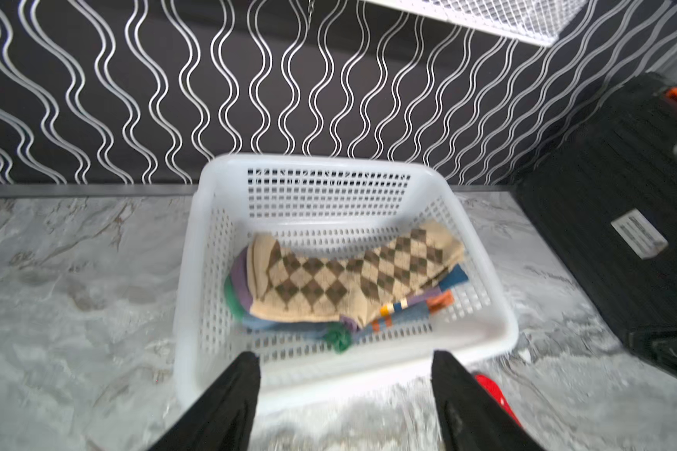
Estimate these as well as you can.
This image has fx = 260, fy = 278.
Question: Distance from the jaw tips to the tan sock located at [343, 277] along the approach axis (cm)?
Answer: 20.2 cm

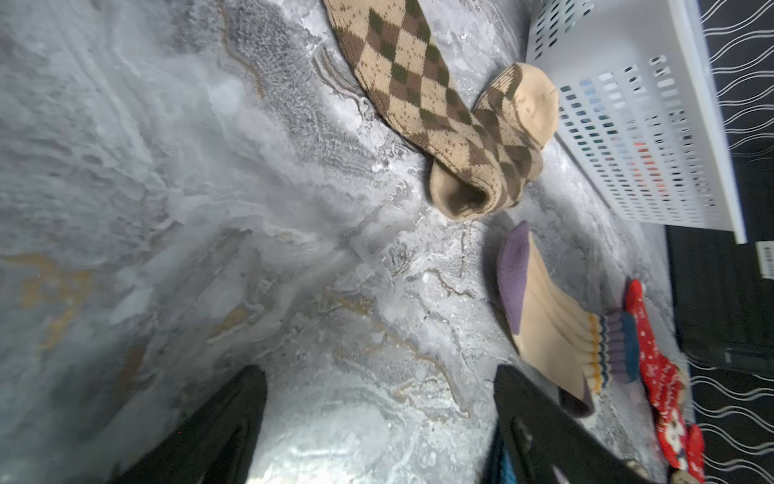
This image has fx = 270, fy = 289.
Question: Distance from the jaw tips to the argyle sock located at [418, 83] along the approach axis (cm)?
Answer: 12.2 cm

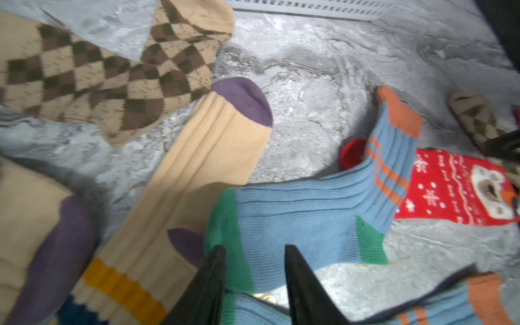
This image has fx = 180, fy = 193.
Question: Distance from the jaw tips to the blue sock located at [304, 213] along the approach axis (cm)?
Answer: 5.6 cm

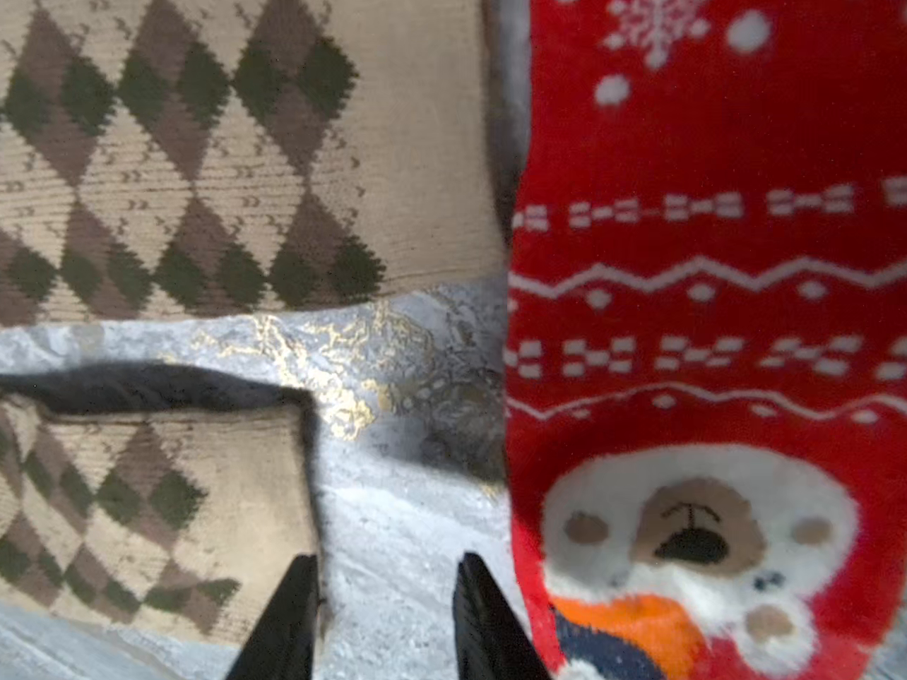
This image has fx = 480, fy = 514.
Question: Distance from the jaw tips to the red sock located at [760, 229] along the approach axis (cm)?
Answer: 2.0 cm

